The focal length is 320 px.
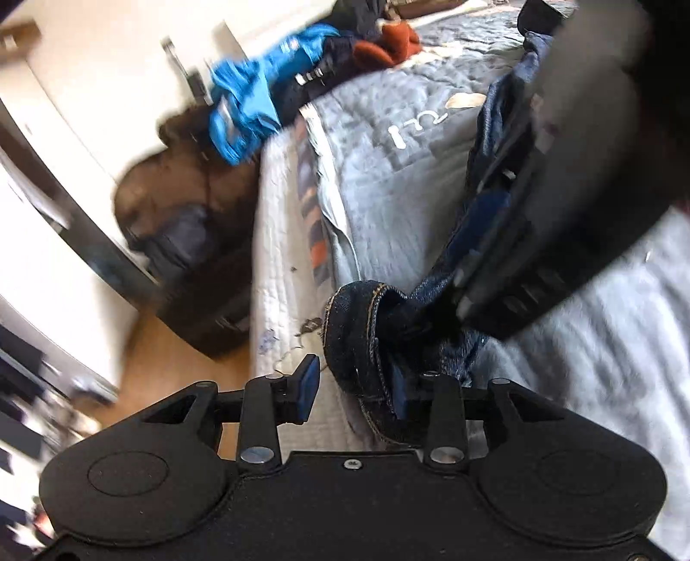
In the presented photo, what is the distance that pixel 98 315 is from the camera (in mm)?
1080

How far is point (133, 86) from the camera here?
122.4 centimetres

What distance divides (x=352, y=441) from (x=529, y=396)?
11.3 centimetres

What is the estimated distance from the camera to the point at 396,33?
1.864ft

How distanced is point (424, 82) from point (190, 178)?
58.9 centimetres

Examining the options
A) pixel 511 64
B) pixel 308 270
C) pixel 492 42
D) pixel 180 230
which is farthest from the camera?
pixel 180 230

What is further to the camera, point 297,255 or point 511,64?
point 511,64

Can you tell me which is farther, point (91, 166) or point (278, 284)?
point (91, 166)

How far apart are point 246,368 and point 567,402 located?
2.803 feet

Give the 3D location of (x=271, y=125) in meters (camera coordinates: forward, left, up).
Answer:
(0.663, 0.192, 0.367)

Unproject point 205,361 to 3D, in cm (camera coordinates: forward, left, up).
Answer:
(94.9, 48.1, -24.8)

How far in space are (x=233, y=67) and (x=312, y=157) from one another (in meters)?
0.57

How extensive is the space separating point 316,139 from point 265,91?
374 mm

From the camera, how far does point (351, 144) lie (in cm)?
37.3

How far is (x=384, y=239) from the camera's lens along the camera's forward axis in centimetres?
22.8

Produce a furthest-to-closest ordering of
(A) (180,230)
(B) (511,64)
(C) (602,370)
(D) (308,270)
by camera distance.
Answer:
(A) (180,230)
(B) (511,64)
(D) (308,270)
(C) (602,370)

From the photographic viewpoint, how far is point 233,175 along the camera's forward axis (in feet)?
2.22

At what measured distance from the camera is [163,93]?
1.31 metres

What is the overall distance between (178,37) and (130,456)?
1934mm

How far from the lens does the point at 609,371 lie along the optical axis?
0.11 meters

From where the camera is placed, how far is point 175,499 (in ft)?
0.13

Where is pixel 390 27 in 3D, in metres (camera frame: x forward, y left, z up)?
(0.568, -0.083, 0.592)

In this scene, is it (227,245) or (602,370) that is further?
(227,245)
